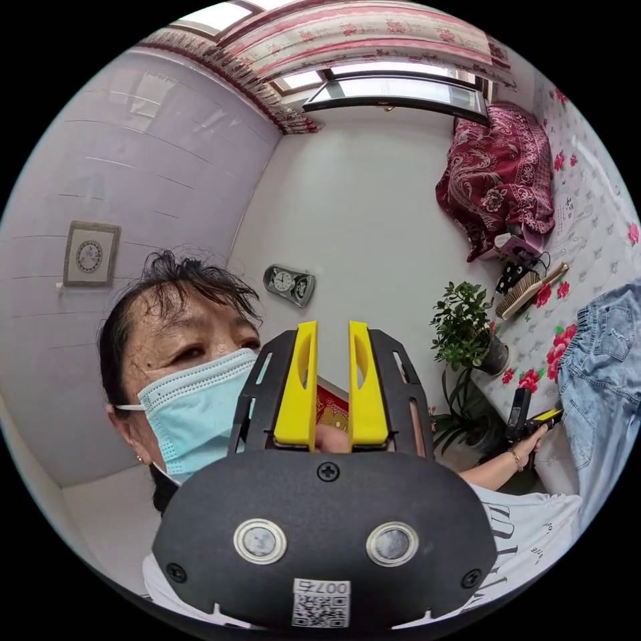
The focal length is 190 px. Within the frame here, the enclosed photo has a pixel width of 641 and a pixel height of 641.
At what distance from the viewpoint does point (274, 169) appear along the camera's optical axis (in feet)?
5.55

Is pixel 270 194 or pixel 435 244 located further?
pixel 270 194

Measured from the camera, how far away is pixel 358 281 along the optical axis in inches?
52.66

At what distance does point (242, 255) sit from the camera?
1.90 meters

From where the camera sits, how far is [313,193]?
4.791 feet

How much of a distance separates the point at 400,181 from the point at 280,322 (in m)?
1.57

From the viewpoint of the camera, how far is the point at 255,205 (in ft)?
5.95

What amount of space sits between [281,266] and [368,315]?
846 mm

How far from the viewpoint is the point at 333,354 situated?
4.858 feet

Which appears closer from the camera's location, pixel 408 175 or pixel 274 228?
pixel 408 175

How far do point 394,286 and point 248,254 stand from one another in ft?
5.02

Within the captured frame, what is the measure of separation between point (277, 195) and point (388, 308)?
1.61 m

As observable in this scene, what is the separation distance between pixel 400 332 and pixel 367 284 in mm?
417

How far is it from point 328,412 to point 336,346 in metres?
0.69

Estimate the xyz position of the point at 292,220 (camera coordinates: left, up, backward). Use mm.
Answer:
(270, 1002, -1571)

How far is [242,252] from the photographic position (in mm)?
1896

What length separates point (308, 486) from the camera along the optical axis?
42mm

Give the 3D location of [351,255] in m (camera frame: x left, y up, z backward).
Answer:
(-0.225, 0.544, -1.342)

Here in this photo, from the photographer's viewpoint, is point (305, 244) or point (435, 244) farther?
point (305, 244)

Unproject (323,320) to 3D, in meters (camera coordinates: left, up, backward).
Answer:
(-0.014, 0.054, -1.482)

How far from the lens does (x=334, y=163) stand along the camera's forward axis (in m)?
1.35
